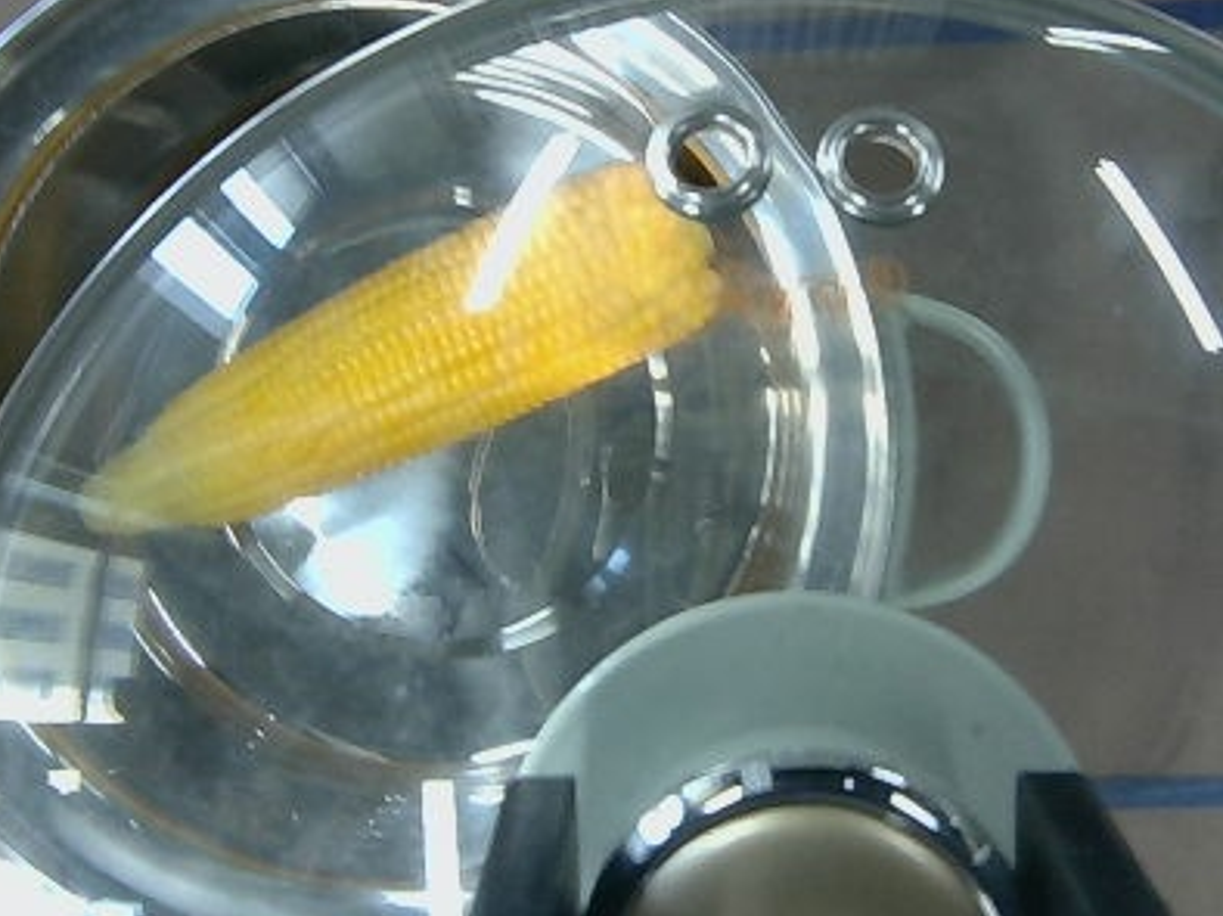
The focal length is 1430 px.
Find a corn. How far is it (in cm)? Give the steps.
Pixel: (560, 290)
Endpoints: (87, 515), (691, 224)
Size in the image = √((691 - 87)² + (515 - 224)²) = 670 px
True size ≈ 11.0 cm
Depth = focal length × true size / size in the image = 1430 × 11.0 / 670 = 23.5 cm
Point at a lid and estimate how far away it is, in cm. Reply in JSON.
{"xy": [1181, 445], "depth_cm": 43.4}
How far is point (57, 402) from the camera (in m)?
0.224
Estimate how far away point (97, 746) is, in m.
0.234
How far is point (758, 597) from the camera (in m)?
0.168
